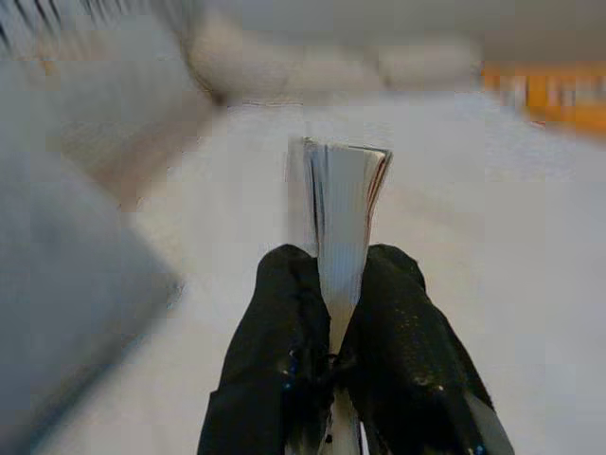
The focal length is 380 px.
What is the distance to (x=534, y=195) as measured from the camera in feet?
1.776

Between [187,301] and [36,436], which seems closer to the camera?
[36,436]

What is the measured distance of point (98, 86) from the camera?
0.614 meters

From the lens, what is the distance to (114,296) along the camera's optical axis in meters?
0.331

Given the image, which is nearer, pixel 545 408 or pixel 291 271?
pixel 291 271

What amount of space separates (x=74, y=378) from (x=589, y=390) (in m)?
0.407

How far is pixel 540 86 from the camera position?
0.892 meters

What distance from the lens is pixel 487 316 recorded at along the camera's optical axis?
0.369 meters

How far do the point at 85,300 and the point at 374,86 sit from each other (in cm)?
86.6

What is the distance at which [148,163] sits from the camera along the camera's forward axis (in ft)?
2.279

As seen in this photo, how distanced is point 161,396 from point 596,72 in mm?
1185

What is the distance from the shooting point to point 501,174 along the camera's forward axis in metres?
0.597

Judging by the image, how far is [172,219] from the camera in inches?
22.20

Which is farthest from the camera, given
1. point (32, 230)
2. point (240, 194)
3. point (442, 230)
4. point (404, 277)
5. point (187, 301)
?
point (240, 194)

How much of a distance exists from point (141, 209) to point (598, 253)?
61.1 centimetres

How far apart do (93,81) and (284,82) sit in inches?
18.95

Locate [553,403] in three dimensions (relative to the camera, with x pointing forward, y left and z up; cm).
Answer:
(29.4, -19.6, -13.8)

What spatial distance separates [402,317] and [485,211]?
513 millimetres

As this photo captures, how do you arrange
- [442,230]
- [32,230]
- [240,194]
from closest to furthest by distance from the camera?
[32,230]
[442,230]
[240,194]

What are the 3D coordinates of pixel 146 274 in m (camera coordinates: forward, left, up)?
(0.372, 0.148, -0.049)

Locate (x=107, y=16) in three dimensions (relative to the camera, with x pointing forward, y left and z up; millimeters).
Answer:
(673, 336, 363)

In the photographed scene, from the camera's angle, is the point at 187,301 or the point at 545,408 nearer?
the point at 545,408

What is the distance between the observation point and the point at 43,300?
276mm
